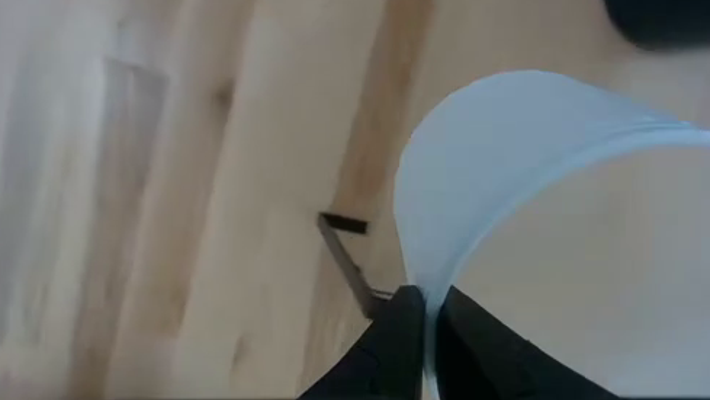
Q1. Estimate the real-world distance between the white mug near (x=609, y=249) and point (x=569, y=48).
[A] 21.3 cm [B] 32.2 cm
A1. B

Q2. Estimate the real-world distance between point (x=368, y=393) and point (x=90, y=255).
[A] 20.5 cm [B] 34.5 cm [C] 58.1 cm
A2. B

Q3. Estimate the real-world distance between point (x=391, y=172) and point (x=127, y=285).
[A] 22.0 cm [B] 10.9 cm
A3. A

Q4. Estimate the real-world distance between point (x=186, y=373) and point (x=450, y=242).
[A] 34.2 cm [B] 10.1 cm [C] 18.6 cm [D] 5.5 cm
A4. A

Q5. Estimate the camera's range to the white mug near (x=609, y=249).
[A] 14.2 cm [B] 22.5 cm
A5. A

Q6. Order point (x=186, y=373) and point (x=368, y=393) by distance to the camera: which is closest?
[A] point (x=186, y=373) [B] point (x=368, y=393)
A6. B

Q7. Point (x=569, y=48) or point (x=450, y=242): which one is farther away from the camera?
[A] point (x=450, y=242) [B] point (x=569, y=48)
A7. B

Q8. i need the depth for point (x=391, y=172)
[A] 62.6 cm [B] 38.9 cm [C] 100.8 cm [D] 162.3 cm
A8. B

